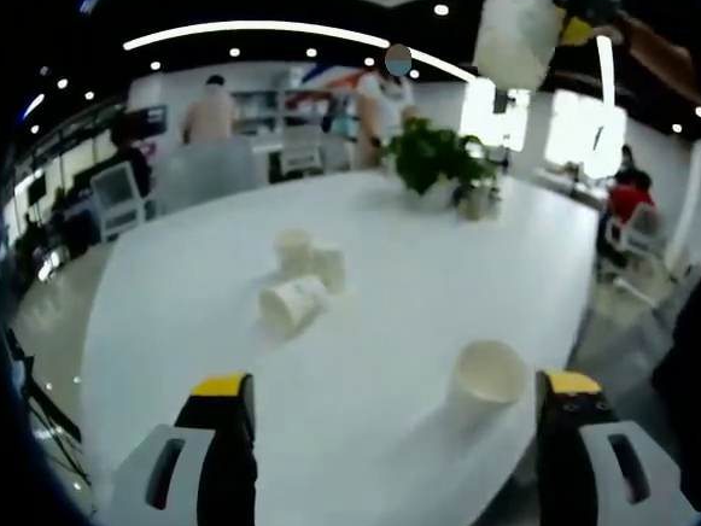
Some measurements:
**From where this photo was taken, how far away is the spot at column 321, row 369?
[A] 308 millimeters [B] 661 millimeters**
A

**Tell me the distance from the viewpoint to the plant at column 440, row 163.
[A] 704 millimeters [B] 1032 millimeters [C] 480 millimeters [D] 1513 millimeters**
A

**Determine whether the spot at column 350, row 368 is positioned at a distance of less than 200 millimeters from the camera.
[A] No [B] Yes**
A

**Give me the range from the camera to the spot at column 603, row 273.
[A] 1828 millimeters [B] 3431 millimeters**
A

**How much extra distance from the camera does the spot at column 250, row 145 have compared with the spot at column 288, row 276?
[A] 863 millimeters [B] 1383 millimeters [C] 539 millimeters [D] 2215 millimeters**
C

**From the camera, how far is the spot at column 256, row 80?
[A] 3832 millimeters [B] 7440 millimeters**
A

**Find the depth of the spot at column 402, row 163.
[A] 1609 millimeters [B] 790 millimeters**
B

**Please estimate how far the plant at column 440, row 163 lies from the spot at column 288, row 276.
[A] 1103 millimeters [B] 557 millimeters**
B

